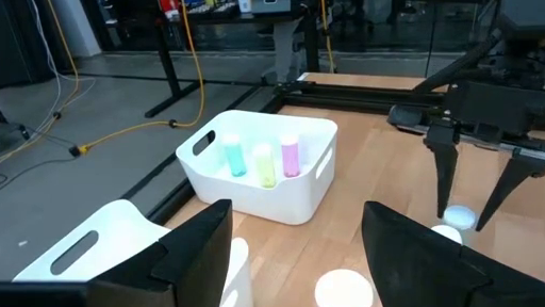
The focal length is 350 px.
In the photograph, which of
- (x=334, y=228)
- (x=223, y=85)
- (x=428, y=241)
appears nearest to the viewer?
(x=428, y=241)

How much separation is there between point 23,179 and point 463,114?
283.2 cm

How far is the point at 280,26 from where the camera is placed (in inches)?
91.90

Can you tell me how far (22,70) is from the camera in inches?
165.23

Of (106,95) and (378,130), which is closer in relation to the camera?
(378,130)

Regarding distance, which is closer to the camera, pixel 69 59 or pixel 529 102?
pixel 529 102

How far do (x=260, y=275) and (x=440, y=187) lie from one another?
0.701 feet

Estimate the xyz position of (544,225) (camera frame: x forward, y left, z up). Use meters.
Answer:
(0.384, -0.304, -0.080)

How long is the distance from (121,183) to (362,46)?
2643 millimetres

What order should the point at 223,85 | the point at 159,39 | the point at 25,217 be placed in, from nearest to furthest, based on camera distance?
the point at 25,217, the point at 159,39, the point at 223,85

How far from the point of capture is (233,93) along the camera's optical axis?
3165 millimetres

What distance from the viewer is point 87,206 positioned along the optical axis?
1989mm

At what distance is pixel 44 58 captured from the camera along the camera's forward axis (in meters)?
4.329

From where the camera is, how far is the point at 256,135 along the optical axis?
546 millimetres

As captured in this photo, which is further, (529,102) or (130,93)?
(130,93)

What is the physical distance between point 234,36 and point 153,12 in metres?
1.719

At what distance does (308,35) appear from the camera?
221.4 cm

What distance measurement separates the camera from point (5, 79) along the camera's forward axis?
4253mm

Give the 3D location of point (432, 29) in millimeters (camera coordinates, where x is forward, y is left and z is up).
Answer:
(3353, -1551, 1200)

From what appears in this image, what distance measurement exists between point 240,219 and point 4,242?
1981 millimetres

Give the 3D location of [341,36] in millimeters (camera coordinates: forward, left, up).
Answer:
(3586, -710, 1205)

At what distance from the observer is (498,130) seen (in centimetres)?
30.8

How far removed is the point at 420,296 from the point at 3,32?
523.3 cm
